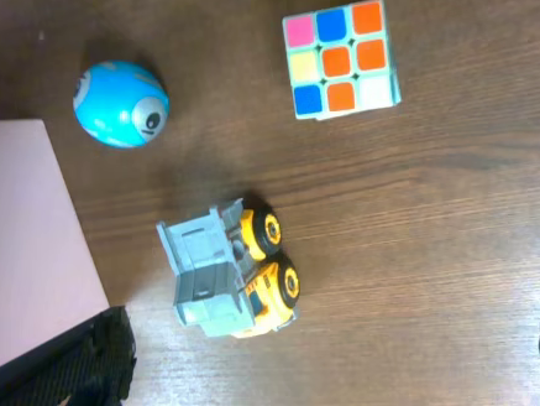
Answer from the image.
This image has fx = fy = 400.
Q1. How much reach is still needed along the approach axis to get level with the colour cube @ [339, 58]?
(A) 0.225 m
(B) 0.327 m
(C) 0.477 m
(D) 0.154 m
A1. D

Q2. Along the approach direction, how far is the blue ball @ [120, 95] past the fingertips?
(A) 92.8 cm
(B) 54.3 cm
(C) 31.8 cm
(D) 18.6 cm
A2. D

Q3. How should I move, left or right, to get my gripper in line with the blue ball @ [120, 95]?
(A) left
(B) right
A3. A

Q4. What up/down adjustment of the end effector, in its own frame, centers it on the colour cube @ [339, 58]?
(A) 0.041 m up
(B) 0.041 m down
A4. A

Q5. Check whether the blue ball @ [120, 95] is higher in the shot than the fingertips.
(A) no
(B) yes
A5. B

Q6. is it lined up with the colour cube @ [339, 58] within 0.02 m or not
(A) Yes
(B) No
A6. B

